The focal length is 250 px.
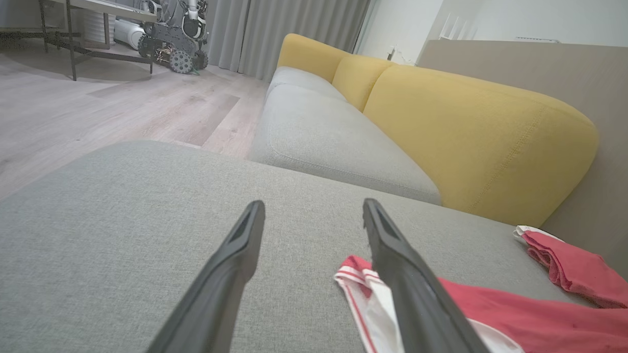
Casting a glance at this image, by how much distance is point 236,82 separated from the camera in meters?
2.825

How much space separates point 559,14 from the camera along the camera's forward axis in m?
1.136

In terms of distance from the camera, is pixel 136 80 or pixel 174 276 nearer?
pixel 174 276

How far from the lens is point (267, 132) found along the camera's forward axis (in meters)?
0.743

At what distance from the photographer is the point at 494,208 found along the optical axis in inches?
27.75

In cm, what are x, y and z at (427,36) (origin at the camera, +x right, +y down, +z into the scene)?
(78.0, -96.1, 172.3)

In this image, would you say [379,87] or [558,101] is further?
[379,87]

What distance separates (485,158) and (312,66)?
2.323 metres

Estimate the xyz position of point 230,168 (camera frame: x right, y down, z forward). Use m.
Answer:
(-0.136, -0.012, 0.408)

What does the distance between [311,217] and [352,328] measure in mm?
151

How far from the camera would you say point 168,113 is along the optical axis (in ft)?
4.823

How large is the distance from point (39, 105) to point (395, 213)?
159.5 centimetres

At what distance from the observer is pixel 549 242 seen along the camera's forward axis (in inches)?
16.55

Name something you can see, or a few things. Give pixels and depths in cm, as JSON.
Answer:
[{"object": "garment", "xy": [546, 322], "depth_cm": 25.8}]

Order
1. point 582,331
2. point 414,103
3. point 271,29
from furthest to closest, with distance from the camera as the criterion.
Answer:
point 271,29 > point 414,103 > point 582,331

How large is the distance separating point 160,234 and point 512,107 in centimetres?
85.9

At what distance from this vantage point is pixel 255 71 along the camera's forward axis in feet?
11.248

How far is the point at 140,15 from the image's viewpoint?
1.581 metres
